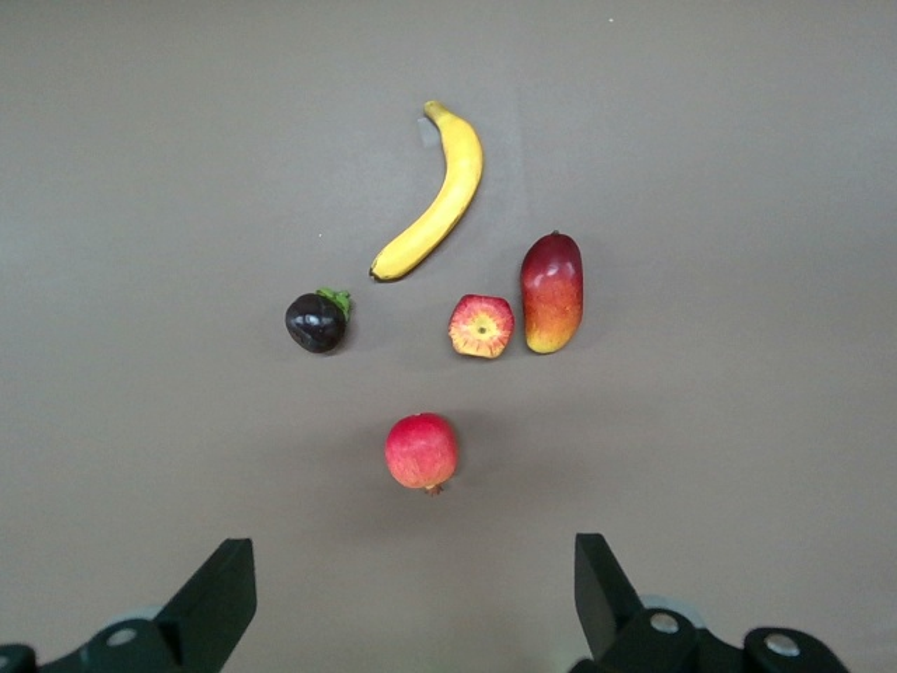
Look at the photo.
The up/down move of the end effector in its own frame that lines it up with the apple at column 481, row 327 is 4.5 centimetres up.
The separation between the fingertips and the banana at column 442, row 199 measures 43.4 centimetres.
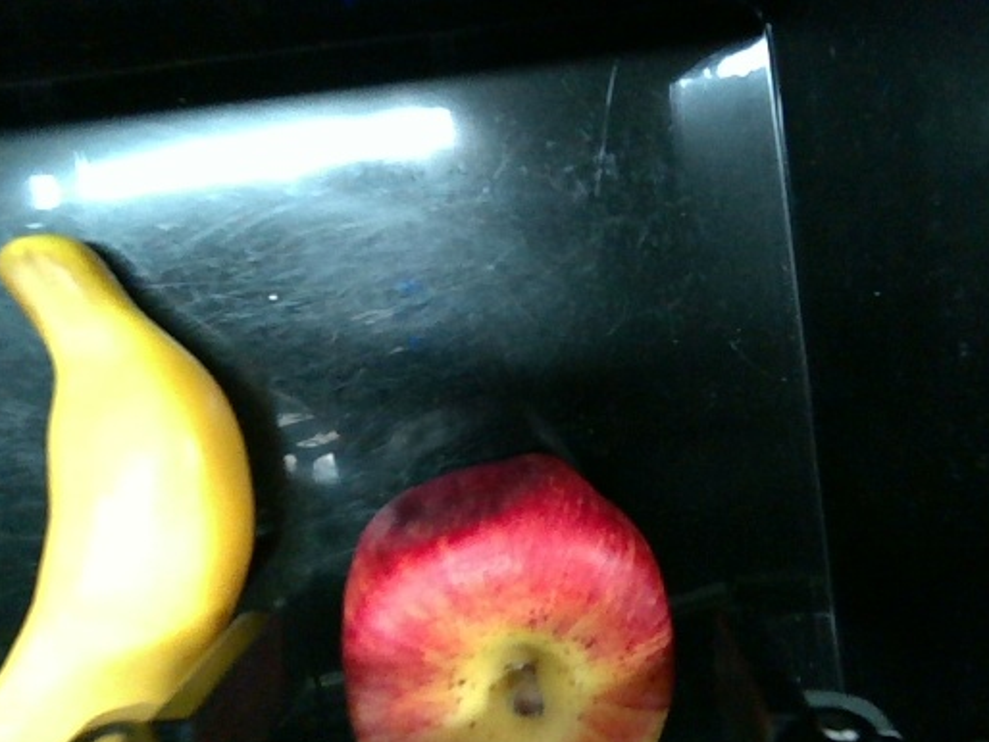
The separation between the fingertips and the apple at column 508, row 631 measures 3.6 centimetres.
